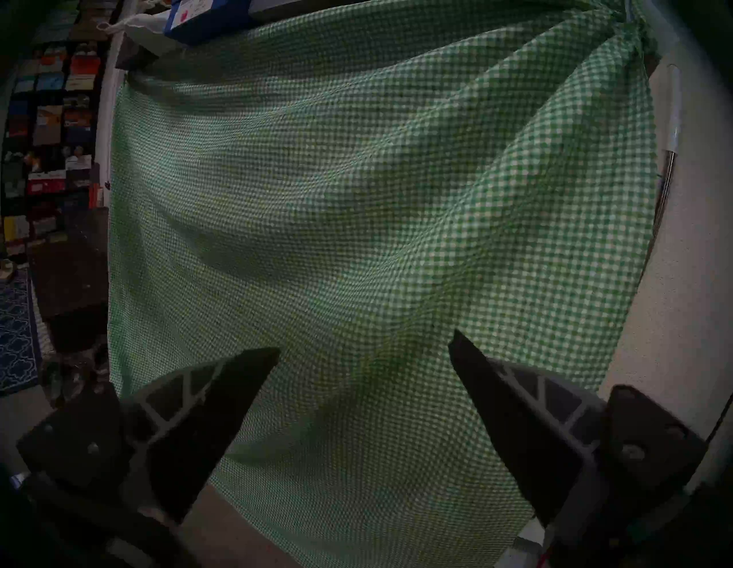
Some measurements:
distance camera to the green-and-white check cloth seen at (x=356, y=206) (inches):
9.7
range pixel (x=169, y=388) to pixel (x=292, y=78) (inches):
13.1
